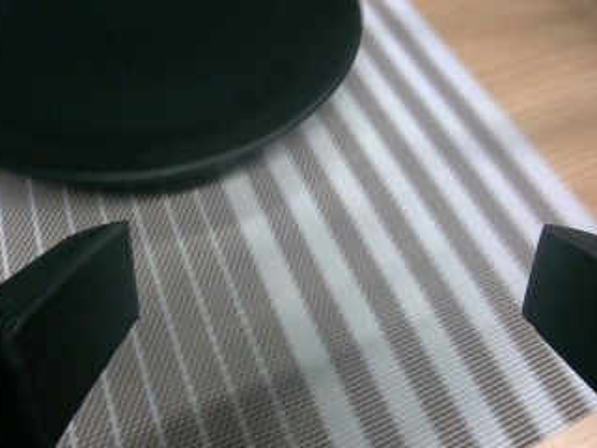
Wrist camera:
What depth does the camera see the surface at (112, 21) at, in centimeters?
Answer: Around 20.8 centimeters.
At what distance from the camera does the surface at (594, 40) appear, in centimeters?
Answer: Around 25.1 centimeters.
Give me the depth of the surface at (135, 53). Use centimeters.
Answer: Around 19.8 centimeters.
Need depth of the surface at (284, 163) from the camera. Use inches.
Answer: Around 7.3 inches.
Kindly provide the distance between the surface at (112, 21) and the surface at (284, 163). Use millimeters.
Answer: Around 121 millimeters.
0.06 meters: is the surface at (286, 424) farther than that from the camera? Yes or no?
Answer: Yes.
